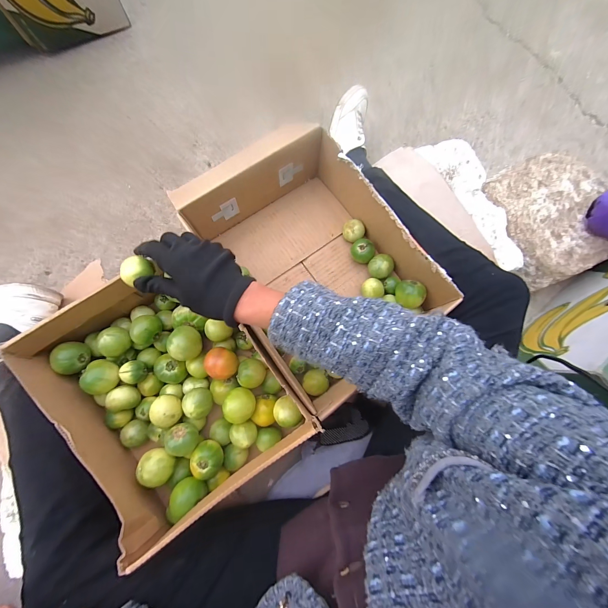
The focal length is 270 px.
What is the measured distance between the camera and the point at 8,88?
628mm

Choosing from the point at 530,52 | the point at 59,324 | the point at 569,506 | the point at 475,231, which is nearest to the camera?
the point at 569,506

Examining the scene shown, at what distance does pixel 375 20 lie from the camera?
0.711 metres

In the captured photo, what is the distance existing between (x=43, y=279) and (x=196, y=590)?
0.610m

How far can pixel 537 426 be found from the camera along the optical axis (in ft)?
0.588

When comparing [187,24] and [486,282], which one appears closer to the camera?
[486,282]

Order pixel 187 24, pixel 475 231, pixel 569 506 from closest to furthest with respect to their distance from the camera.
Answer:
pixel 569 506 → pixel 475 231 → pixel 187 24

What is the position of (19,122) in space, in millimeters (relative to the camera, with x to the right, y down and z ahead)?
(-638, -405, 613)

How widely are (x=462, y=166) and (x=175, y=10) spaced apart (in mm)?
791

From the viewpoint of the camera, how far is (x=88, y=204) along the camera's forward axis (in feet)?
1.913

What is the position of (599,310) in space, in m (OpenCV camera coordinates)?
(0.532, 0.013, 0.482)

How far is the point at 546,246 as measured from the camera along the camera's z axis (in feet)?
1.809

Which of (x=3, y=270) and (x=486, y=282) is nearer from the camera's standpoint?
(x=486, y=282)

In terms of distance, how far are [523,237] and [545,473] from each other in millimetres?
564

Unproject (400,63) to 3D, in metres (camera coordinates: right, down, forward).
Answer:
(0.252, -0.628, 0.712)

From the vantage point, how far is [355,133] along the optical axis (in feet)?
1.798

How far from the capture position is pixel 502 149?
69.4 centimetres

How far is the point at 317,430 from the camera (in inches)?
13.20

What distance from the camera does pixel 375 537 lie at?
22.6 cm

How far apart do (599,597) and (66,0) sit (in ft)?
3.500

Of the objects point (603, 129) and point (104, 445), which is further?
point (603, 129)

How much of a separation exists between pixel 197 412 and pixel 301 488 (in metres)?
0.223

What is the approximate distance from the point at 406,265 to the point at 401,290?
0.047m
